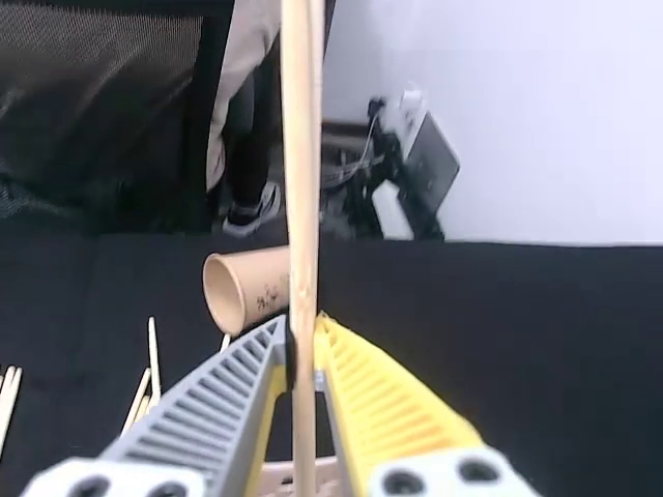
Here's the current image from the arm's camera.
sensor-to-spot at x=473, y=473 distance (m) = 0.077
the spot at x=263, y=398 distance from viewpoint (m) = 0.105
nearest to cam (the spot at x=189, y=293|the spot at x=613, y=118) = spot at x=189, y=293
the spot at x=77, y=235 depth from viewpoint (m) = 0.537
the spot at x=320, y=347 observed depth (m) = 0.121
